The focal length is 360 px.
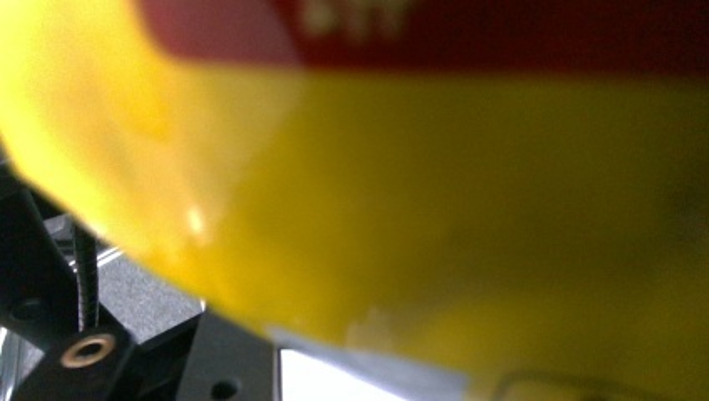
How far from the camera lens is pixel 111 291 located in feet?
3.71

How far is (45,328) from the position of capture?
25.8 centimetres

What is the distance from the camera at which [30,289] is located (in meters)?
0.24

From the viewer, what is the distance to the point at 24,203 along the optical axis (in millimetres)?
206

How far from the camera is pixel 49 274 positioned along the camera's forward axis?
0.24m
